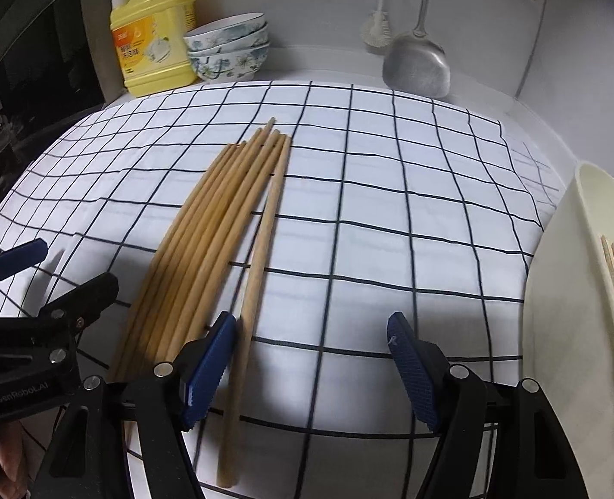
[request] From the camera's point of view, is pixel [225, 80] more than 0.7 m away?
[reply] No
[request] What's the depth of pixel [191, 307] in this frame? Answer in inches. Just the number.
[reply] 4.8
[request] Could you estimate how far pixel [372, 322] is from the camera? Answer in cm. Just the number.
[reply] 12.4
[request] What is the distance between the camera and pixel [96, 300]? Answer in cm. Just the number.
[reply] 9.8
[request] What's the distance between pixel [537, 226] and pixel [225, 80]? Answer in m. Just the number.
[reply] 0.393
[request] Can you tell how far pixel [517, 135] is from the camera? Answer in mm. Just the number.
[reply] 282
